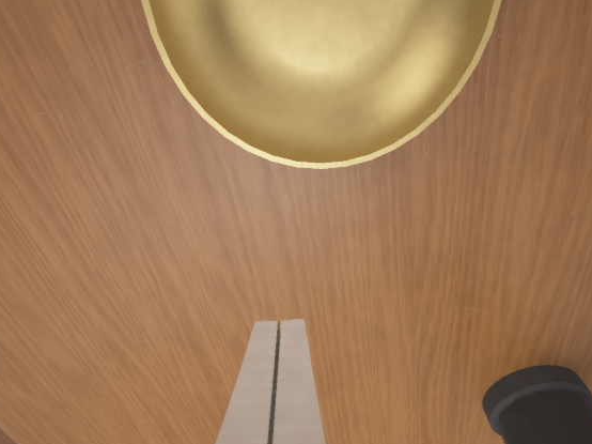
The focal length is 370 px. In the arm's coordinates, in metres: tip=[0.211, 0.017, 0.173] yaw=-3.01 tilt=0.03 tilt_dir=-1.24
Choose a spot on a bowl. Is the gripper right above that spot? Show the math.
Bowl: at (321, 59)
Where the gripper would land: (296, 152)
Error right in the image ≈ 0.016 m
Error up in the image ≈ 0.049 m
Image right, in the arm's axes = (cos(yaw), sin(yaw)) = (cos(-3.01), sin(-3.01)) = (-0.991, -0.131)
Image up, in the arm's axes = (-sin(yaw), cos(yaw)) = (0.131, -0.991)
Move = error right × image right + error up × image up = 0.016 × (-0.991, -0.131) + 0.049 × (0.131, -0.991) = (-0.009, -0.051) m
Target = tip + move = (0.211, 0.017) + (-0.009, -0.051) = (0.202, -0.034) m
Distance to move = √((-0.009)² + (-0.051)²) = 0.052 m
Lined up (within 0.02 m)? 0.052 ≥ 0.02, so no
